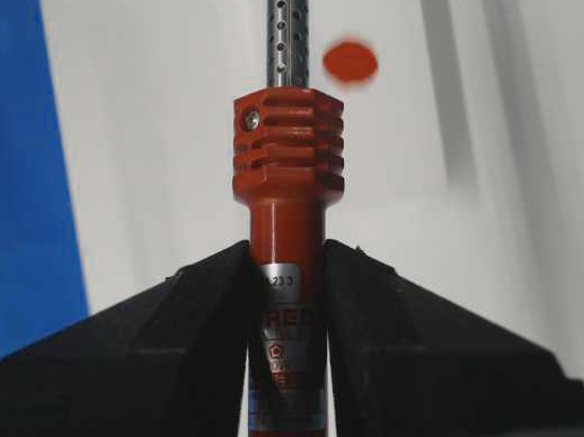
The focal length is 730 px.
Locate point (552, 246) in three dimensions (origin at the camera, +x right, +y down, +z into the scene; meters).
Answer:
(0.097, 0.010, 0.271)

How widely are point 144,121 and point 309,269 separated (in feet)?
0.499

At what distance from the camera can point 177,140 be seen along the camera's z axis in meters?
0.280

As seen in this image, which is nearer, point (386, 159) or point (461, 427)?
point (461, 427)

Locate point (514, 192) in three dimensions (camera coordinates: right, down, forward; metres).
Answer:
(0.083, -0.010, 0.273)

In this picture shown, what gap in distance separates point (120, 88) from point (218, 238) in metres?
0.069

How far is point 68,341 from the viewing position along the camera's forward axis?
0.090m

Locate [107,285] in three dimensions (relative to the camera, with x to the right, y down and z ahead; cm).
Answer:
(-7.0, 2.6, 27.9)

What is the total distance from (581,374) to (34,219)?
8.52 inches

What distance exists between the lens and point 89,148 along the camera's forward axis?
0.925ft

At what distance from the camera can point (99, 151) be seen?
282mm

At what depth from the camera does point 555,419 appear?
0.072 metres

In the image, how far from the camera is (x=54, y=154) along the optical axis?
0.287 meters

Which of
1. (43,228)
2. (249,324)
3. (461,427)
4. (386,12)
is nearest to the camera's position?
(461,427)

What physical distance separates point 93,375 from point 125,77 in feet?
0.719

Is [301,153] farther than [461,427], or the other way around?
[301,153]

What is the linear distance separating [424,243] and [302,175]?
134 millimetres

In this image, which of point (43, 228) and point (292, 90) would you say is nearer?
point (292, 90)

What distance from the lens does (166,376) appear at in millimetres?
79

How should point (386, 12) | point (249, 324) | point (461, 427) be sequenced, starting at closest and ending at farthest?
point (461, 427) → point (249, 324) → point (386, 12)

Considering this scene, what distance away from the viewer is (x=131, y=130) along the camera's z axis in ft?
0.923

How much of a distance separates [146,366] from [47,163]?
0.736 feet

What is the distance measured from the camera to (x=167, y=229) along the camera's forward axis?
0.279m
